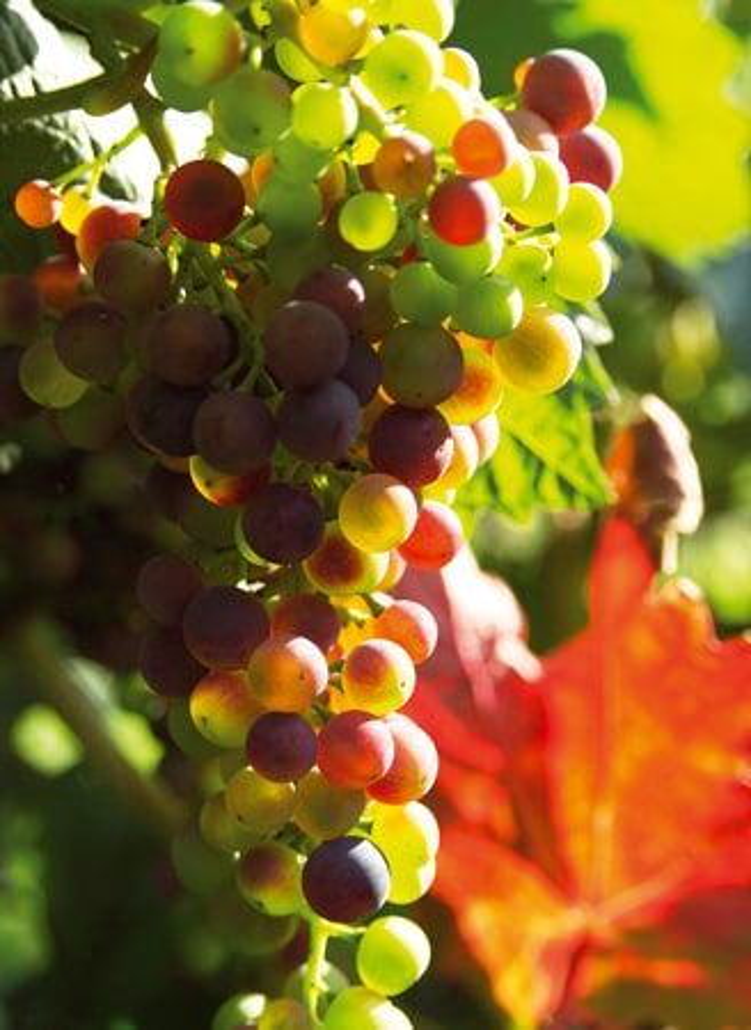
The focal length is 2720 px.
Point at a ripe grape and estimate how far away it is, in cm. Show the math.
Pixel: (406, 763)
Edges: (399, 804), (413, 719)
Size in pixels = √((413 - 399)² + (804 - 719)²) = 86 px
True size ≈ 1.4 cm
Depth = focal length · true size / size in pixels = 2720 · 1.4 / 86 = 44.3 cm
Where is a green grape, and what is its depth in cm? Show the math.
Pixel: (250, 111)
Edges: (232, 152), (269, 72)
Size in pixels = √((269 - 232)² + (152 - 72)²) = 88 px
True size ≈ 1.3 cm
Depth = focal length · true size / size in pixels = 2720 · 1.3 / 88 = 40.2 cm
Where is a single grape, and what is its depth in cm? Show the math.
Pixel: (539, 351)
Edges: (511, 385), (566, 317)
Size in pixels = √((566 - 511)² + (385 - 317)²) = 87 px
True size ≈ 1.4 cm
Depth = focal length · true size / size in pixels = 2720 · 1.4 / 87 = 43.8 cm
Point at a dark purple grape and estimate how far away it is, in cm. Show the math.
Pixel: (188, 344)
Edges: (147, 349), (234, 342)
Size in pixels = √((234 - 147)² + (349 - 342)²) = 87 px
True size ≈ 1.4 cm
Depth = focal length · true size / size in pixels = 2720 · 1.4 / 87 = 43.8 cm
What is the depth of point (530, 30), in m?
0.604
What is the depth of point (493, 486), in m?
0.531
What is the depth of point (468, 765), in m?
0.611
